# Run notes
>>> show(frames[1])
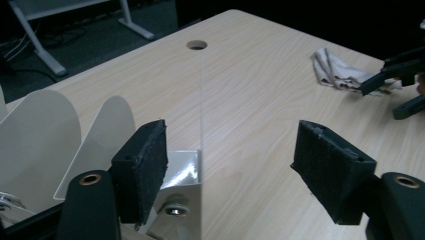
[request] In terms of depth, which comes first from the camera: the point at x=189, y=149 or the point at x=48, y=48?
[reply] the point at x=189, y=149
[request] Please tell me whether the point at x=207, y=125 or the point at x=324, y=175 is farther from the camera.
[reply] the point at x=207, y=125
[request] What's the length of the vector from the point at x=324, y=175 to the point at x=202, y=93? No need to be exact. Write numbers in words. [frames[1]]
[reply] three hundred thirty-one millimetres
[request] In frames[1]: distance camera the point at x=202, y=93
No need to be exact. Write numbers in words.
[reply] three hundred ninety-eight millimetres
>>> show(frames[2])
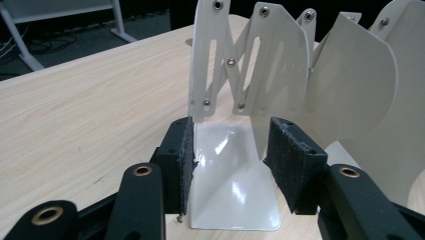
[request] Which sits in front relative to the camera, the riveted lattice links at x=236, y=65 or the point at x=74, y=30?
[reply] the riveted lattice links at x=236, y=65
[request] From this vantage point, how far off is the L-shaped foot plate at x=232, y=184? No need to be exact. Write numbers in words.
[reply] two hundred thirty-three millimetres
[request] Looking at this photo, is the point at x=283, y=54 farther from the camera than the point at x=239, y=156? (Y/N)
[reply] N
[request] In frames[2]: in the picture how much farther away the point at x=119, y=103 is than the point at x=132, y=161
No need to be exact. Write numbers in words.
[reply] seventy-three millimetres
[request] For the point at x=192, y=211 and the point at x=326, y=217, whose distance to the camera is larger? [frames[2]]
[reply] the point at x=192, y=211
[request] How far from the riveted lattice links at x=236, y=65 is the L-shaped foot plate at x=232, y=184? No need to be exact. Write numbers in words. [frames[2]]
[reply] one hundred thirty millimetres
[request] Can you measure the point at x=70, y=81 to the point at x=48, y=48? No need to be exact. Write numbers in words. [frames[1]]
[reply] one thousand seven hundred forty-five millimetres
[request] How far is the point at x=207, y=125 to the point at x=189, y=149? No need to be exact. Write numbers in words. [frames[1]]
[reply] fifty-five millimetres
